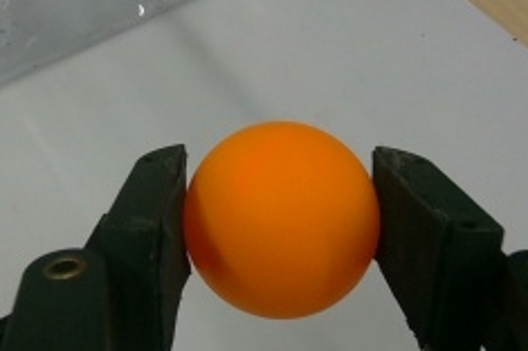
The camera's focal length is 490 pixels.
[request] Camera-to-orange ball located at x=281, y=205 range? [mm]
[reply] 80
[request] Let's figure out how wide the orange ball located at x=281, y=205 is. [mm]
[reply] 34
